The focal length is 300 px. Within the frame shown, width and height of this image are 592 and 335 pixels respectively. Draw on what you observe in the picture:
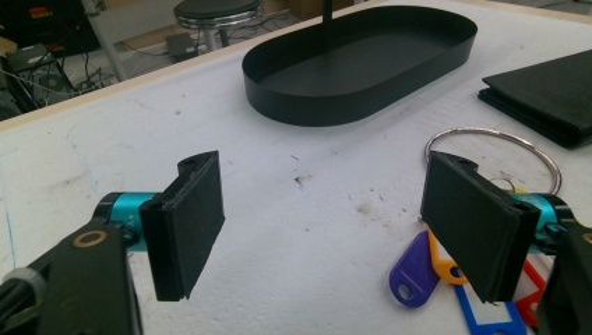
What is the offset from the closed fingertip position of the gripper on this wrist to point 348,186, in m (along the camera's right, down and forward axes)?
(0.027, 0.006, 0.100)

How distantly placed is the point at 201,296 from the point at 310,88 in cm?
23.1

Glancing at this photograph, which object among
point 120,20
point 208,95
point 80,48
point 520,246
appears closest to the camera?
point 520,246

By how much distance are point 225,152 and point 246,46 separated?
0.29 meters

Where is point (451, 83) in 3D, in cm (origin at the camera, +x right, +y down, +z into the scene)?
(16.2, -8.8, 31.3)

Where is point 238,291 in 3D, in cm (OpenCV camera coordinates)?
(-3.1, 6.6, 16.1)

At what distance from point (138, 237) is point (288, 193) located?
0.460ft

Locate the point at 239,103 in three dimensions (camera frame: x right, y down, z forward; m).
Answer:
(-0.057, -0.064, 0.306)

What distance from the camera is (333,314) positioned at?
0.15 meters

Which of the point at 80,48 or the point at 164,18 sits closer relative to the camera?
the point at 164,18

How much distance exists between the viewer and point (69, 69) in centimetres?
196.3

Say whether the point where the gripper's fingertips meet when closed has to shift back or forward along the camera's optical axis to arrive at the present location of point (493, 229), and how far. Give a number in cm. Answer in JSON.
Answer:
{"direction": "back", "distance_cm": 3.9}

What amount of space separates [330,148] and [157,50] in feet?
7.74

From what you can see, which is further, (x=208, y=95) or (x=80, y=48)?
(x=80, y=48)

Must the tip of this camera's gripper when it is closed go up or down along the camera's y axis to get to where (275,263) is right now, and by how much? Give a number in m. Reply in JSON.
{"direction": "down", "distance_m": 0.047}

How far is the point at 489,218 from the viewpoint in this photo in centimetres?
7.6

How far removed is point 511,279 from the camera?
0.241ft

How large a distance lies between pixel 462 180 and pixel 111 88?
0.39 metres

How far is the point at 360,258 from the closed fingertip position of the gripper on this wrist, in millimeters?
77

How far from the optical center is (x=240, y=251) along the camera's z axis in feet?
0.59

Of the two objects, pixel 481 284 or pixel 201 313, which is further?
pixel 201 313

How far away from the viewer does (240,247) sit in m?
0.18

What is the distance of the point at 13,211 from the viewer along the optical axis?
0.706 ft

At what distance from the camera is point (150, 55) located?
2143mm

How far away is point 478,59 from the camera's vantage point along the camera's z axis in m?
0.35

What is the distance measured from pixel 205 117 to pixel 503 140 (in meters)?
0.26

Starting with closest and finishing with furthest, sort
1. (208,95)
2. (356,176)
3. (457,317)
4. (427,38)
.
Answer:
1. (457,317)
2. (356,176)
3. (208,95)
4. (427,38)
